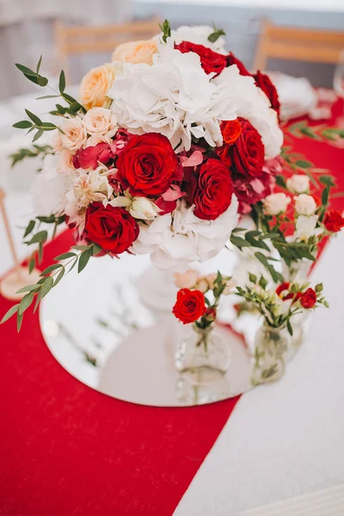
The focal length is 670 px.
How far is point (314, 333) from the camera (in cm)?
115.1
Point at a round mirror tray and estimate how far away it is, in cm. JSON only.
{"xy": [143, 334], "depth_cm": 114.0}
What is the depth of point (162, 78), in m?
0.90
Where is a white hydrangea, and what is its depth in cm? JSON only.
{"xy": [172, 99], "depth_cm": 89.4}
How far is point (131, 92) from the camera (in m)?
0.91
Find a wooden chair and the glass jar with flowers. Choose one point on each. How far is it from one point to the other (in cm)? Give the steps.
Wooden chair: at (98, 38), depth ~ 218.0 cm
Glass jar with flowers: at (200, 325), depth ~ 100.2 cm
Difference in the image plane ~ 85.9 cm
Depth difference = 218.0 - 100.2 = 117.8 cm
Straight-line distance = sqrt(difference in the image plane**2 + depth difference**2) = sqrt(85.9**2 + 117.8**2) = 145.8 cm
